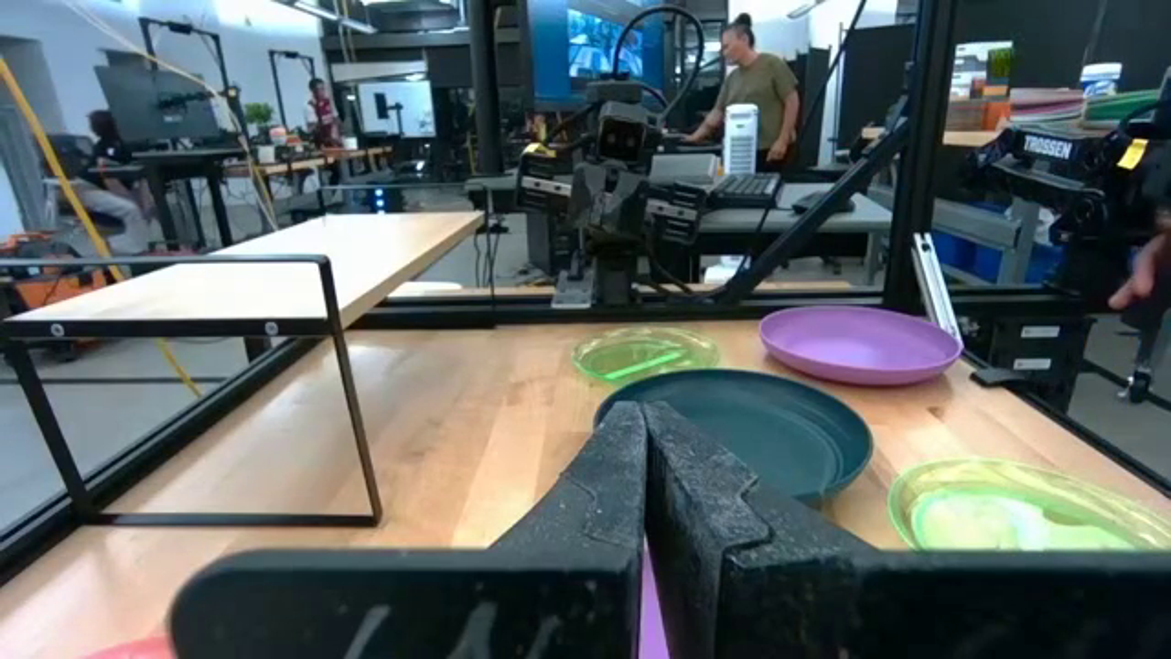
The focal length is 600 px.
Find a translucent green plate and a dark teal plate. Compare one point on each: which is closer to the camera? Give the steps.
Translucent green plate: pixel (635, 354), depth ≈ 64.5 cm
Dark teal plate: pixel (782, 423), depth ≈ 47.6 cm
Depths: 47.6 < 64.5
Answer: dark teal plate
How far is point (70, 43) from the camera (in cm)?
391.6
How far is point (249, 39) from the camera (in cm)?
390.7
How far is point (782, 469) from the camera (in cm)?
42.1
